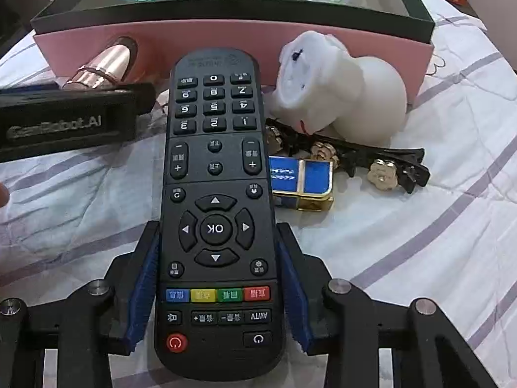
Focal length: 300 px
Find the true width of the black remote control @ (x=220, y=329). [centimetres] 4.2
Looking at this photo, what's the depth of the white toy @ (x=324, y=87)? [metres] 0.118
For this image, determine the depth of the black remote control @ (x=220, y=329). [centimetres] 9.1
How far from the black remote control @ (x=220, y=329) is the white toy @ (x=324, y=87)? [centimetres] 10.1
